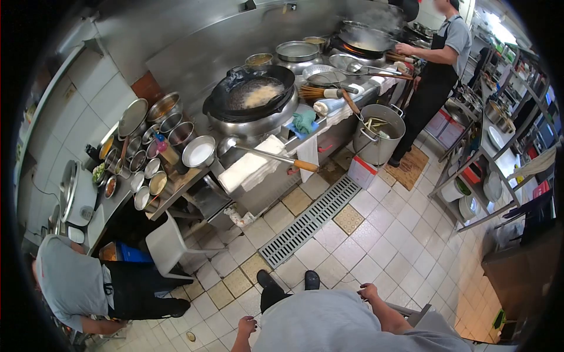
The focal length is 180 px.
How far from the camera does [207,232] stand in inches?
57.79

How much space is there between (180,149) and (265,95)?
51.3 centimetres

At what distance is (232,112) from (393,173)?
153.7cm

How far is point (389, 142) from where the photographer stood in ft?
3.450

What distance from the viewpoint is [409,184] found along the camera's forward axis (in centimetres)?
155.7

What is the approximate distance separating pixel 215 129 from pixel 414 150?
1.985 m

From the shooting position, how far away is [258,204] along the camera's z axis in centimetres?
111.0

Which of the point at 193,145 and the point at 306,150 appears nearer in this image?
the point at 193,145

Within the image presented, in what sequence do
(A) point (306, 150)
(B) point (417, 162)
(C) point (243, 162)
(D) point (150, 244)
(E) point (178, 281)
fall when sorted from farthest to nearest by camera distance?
(B) point (417, 162)
(E) point (178, 281)
(D) point (150, 244)
(A) point (306, 150)
(C) point (243, 162)

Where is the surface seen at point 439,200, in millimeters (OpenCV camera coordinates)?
(1499, 161, 1381)

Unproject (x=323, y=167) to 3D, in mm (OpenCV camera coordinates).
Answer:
(295, -156, 1642)

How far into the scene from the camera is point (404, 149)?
1.580 metres

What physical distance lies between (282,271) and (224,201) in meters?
0.718

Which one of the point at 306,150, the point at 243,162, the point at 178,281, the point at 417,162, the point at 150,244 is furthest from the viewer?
the point at 417,162

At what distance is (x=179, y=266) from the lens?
4.362 ft

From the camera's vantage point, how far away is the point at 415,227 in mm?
1362

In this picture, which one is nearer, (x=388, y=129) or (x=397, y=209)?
(x=388, y=129)

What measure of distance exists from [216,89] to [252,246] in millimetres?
1197

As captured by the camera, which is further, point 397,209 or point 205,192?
point 397,209

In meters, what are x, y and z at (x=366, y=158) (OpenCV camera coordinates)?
(0.547, -0.197, 1.245)

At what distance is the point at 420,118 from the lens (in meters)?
1.688

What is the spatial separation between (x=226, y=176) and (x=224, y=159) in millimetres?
223

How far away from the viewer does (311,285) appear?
1.186 meters
